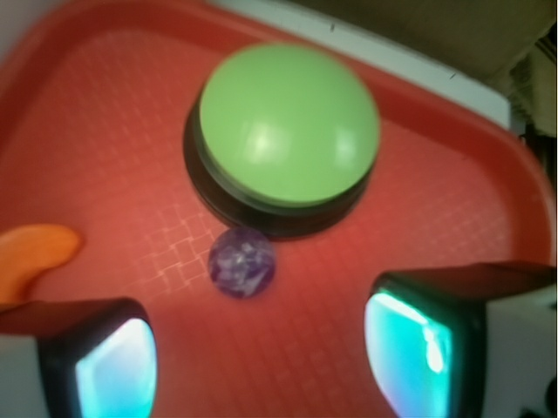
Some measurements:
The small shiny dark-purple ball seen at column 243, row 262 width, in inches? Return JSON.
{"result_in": 1.0}
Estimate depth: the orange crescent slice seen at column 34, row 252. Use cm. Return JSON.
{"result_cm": 10.8}
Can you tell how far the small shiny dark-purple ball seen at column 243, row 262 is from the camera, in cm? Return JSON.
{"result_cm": 10.0}
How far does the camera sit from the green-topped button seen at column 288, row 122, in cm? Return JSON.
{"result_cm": 10.4}
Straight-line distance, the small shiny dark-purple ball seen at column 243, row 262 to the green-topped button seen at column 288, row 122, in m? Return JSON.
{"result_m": 0.053}
